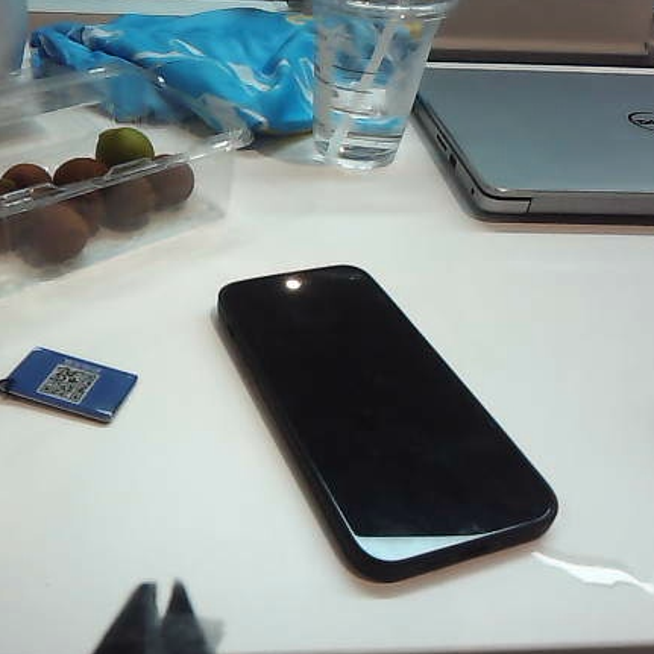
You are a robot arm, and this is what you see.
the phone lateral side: Right.
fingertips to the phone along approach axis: 6.3 inches.
